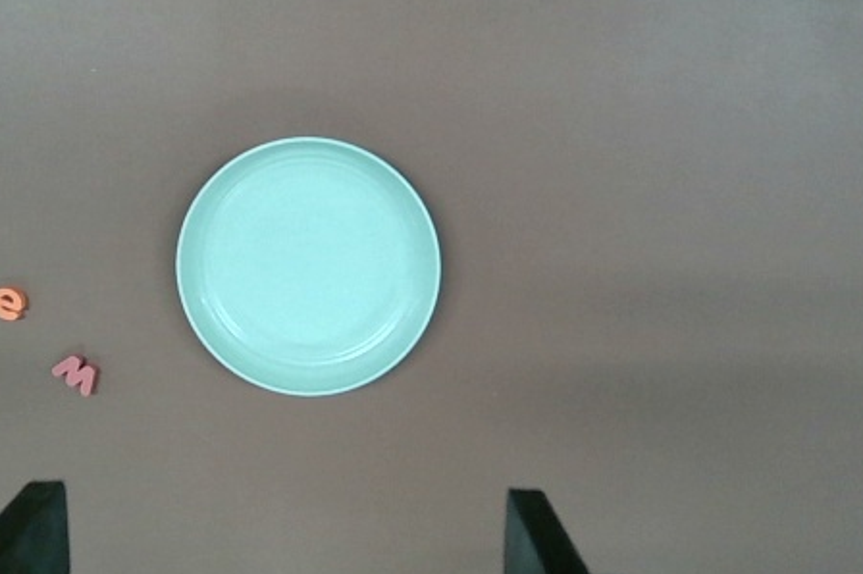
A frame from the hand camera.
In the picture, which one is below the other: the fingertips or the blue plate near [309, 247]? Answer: The fingertips.
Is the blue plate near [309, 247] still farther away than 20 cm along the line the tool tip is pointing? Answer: Yes.
